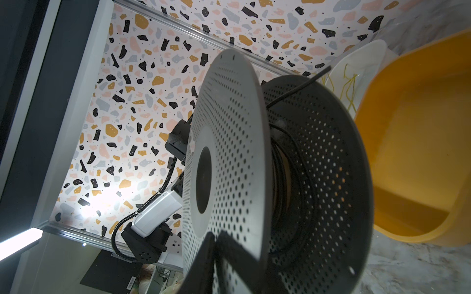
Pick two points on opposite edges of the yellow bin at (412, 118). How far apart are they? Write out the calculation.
Physical span: about 24.7 cm
Edges: (412, 51), (412, 242)
Apparent span = 242 - 51 = 191 px
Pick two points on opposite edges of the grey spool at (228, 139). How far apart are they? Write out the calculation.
Physical span: about 10.2 cm
Edges: (226, 231), (230, 49)
Apparent span = sqrt((230 - 226)^2 + (231 - 49)^2) = 182 px
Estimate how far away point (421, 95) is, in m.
0.267
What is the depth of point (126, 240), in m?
0.418
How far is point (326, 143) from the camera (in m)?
0.105
